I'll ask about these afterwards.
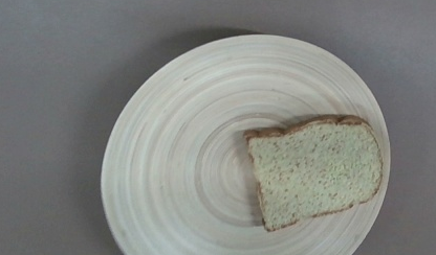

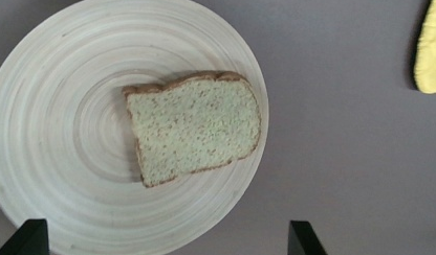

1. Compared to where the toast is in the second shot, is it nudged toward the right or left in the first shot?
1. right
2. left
1
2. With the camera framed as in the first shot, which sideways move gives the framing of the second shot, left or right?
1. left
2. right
2
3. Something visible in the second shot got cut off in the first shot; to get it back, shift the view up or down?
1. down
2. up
1
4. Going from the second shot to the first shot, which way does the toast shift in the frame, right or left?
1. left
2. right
2
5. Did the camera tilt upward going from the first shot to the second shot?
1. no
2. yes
1
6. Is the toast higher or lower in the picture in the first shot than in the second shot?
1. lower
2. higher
1
